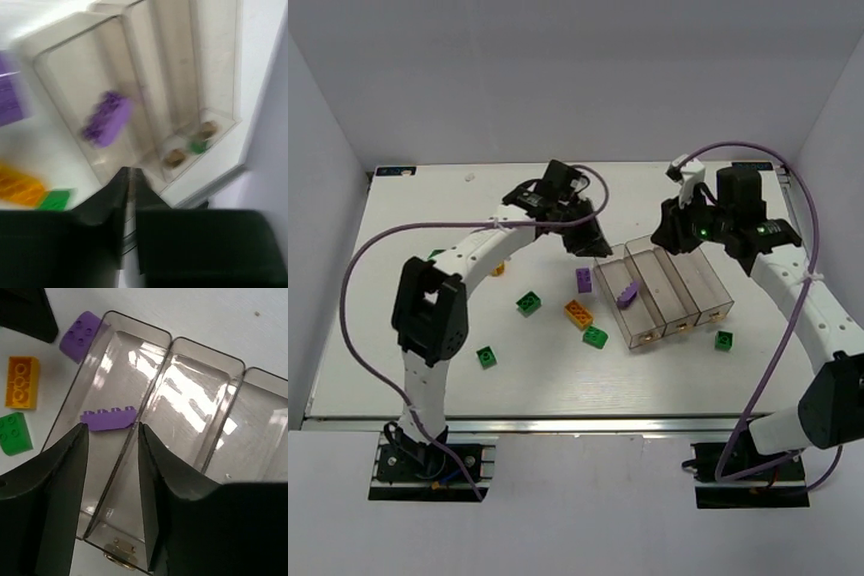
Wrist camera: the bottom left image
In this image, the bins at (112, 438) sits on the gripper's left.
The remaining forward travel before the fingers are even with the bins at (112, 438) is 11.0cm.
